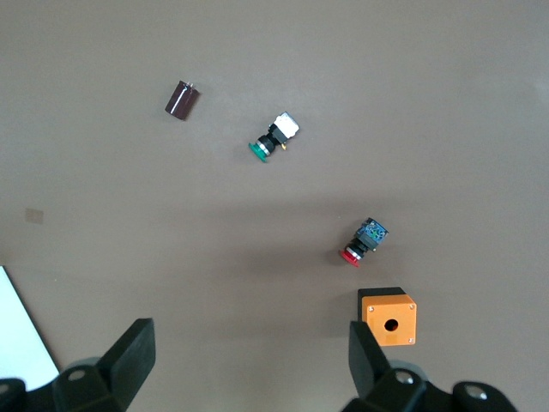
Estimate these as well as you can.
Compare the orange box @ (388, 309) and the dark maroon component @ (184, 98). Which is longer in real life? the orange box
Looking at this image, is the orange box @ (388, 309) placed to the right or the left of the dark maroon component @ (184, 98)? right
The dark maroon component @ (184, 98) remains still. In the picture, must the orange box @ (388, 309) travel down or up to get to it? up
